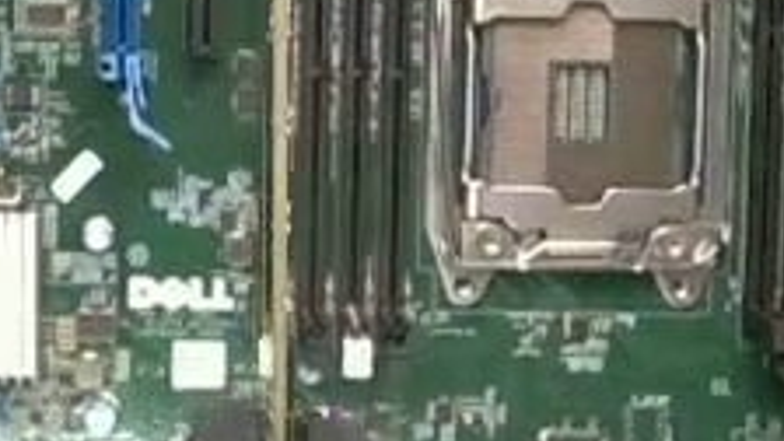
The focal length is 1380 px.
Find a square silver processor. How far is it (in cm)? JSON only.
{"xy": [579, 89], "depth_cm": 35.0}
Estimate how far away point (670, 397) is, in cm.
35.5
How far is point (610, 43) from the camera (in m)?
0.349
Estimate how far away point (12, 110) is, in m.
0.348
